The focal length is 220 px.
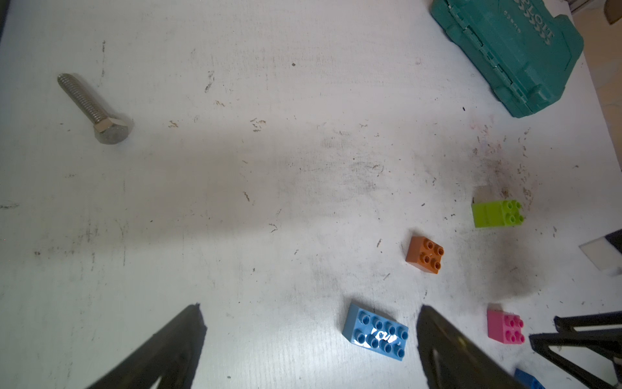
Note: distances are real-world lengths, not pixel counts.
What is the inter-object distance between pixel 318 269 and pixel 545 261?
37.5 centimetres

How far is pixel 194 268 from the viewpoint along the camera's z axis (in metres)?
0.20

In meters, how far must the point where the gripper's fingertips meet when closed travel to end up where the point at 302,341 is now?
0.15

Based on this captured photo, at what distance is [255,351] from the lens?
205 mm

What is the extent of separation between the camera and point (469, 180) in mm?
321

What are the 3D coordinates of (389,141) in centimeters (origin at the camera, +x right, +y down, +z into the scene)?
(10.8, -6.6, 29.2)

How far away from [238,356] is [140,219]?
14.8cm

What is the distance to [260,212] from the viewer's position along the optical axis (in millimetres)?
228

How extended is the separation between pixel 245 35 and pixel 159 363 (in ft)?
0.97

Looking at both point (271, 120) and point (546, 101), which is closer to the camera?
point (271, 120)

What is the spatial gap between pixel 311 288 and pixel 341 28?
32.1 cm

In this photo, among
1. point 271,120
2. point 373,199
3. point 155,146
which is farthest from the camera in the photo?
point 373,199

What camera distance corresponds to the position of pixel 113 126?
0.614 feet

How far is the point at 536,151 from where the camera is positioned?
1.240ft

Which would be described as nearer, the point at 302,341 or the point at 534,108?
the point at 302,341

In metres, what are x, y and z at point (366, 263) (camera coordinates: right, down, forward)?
(0.066, 0.075, 0.252)

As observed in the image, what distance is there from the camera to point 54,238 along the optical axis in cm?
17.9

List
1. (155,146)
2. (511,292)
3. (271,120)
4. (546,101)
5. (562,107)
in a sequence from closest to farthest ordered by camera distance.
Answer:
(155,146)
(271,120)
(511,292)
(546,101)
(562,107)

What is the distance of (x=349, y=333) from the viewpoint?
22.1 cm

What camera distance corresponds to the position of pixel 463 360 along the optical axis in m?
0.07

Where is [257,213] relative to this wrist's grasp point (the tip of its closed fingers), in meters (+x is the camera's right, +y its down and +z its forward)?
(-0.055, -0.031, 0.132)

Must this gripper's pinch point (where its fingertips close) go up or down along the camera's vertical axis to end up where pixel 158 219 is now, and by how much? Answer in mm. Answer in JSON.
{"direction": "up", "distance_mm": 28}

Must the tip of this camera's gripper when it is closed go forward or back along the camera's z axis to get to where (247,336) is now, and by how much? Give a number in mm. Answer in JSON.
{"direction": "forward", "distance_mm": 110}

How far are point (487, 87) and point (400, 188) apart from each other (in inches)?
10.35

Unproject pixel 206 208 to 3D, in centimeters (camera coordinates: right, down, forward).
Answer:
(-10.2, 1.4, 21.5)

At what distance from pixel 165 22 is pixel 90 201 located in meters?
0.19

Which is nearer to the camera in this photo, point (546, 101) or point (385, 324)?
point (385, 324)
